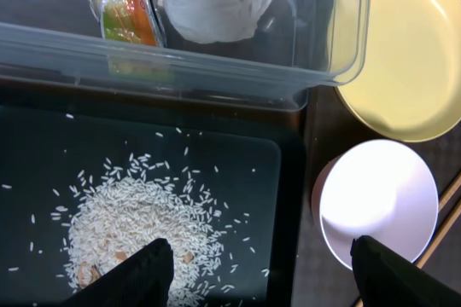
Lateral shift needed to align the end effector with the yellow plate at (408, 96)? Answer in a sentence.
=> Taken left-right from the claw, the yellow plate at (408, 96) is located 0.163 metres to the right.
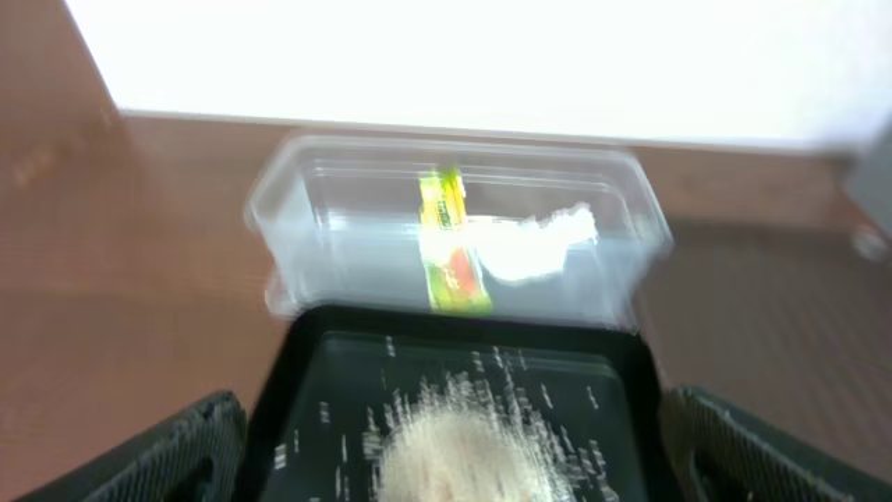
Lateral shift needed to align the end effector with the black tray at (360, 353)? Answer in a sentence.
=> Taken left-right from the claw, the black tray at (360, 353) is located 0.072 metres to the left.
